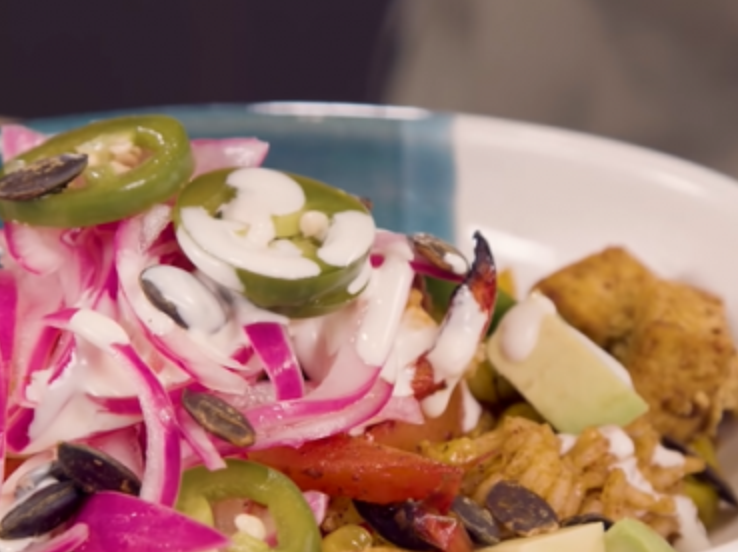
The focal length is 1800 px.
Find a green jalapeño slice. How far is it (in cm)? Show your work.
Location: (277, 239)
Opposite edges: (177, 207), (369, 269)
Size in pixels = √((369 - 177)² + (269 - 207)²) = 202 px
Real size ≈ 2.9 cm
Depth = focal length · real size / size in pixels = 1800 · 2.9 / 202 = 25.8 cm
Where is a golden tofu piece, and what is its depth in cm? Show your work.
Location: (679, 357)
Opposite edges: (675, 283), (681, 439)
Size in pixels = √((681 - 675)² + (439 - 283)²) = 156 px
Real size ≈ 2.6 cm
Depth = focal length · real size / size in pixels = 1800 · 2.6 / 156 = 30.0 cm
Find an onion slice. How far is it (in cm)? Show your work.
Location: (149, 403)
Opposite edges: (91, 311), (177, 497)
Size in pixels = √((177 - 91)² + (497 - 311)²) = 205 px
Real size ≈ 2.8 cm
Depth = focal length · real size / size in pixels = 1800 · 2.8 / 205 = 24.6 cm
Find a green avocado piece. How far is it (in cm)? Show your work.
Location: (565, 375)
Opposite edges: (495, 331), (635, 419)
Size in pixels = √((635 - 495)² + (419 - 331)²) = 165 px
Real size ≈ 2.7 cm
Depth = focal length · real size / size in pixels = 1800 · 2.7 / 165 = 29.5 cm
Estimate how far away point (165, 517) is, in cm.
23.9
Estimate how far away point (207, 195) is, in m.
0.27
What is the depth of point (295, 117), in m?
0.35
